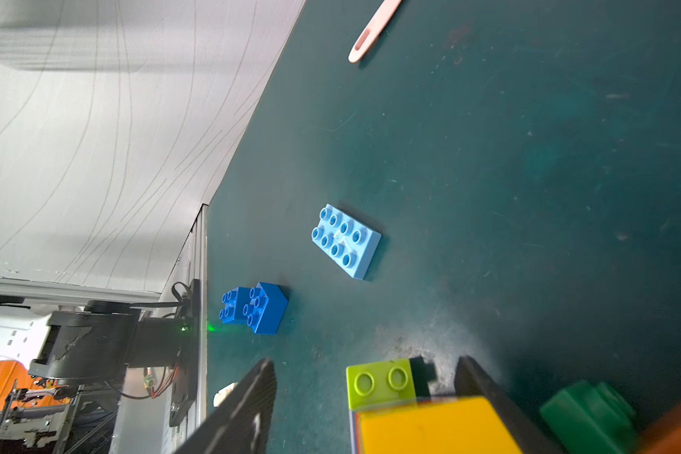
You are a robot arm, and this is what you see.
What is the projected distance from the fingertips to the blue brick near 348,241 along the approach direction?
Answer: around 100 mm
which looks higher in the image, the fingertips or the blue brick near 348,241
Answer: the blue brick near 348,241
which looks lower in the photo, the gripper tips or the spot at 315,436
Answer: the spot at 315,436
